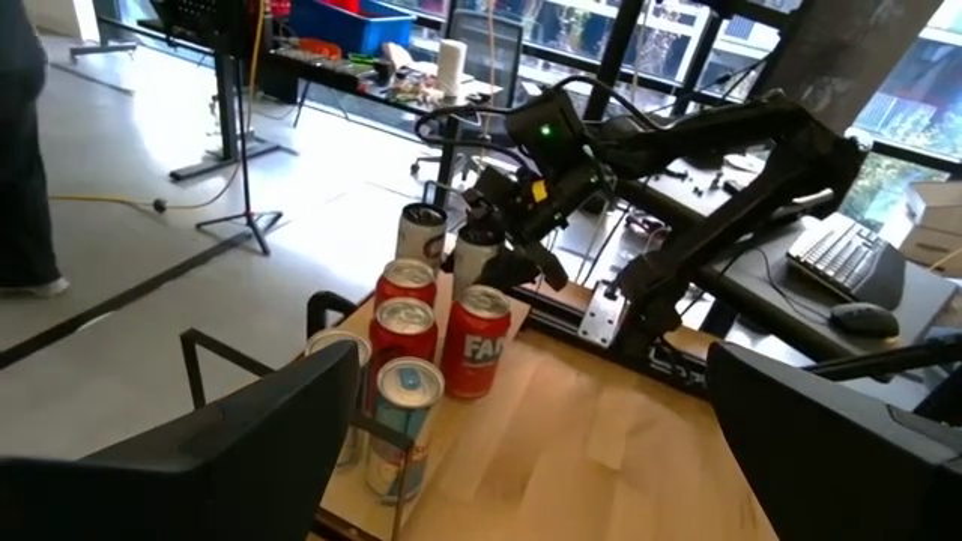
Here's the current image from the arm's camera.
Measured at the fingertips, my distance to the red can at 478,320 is 38.1 centimetres.
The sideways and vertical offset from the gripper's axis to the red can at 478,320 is 1.8 centimetres to the left and 15.4 centimetres down.
